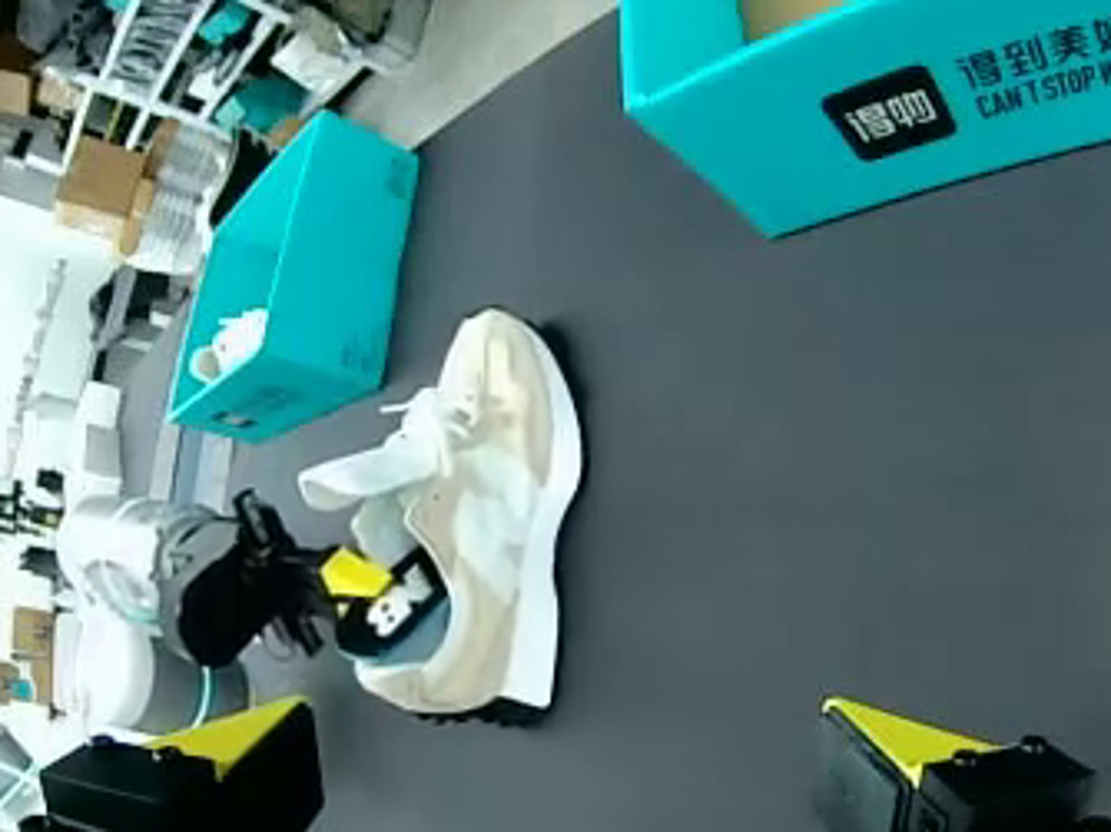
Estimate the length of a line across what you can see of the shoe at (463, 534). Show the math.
True span ≈ 21.0 cm
Opposite edges: (421, 394), (514, 701)
Apparent span = √((514 − 421)² + (701 − 394)²) = 321 px
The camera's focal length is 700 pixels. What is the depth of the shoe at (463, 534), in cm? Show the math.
Distance = focal length × true span / apparent span = 700 × 21.0 / 321 = 45.8 cm
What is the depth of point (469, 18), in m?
2.593
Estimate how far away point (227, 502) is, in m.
0.987
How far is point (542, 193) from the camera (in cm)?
57.3
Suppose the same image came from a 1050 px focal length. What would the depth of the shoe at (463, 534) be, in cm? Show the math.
Distance = focal length × true span / apparent span = 1050 × 21.0 / 321 = 68.7 cm
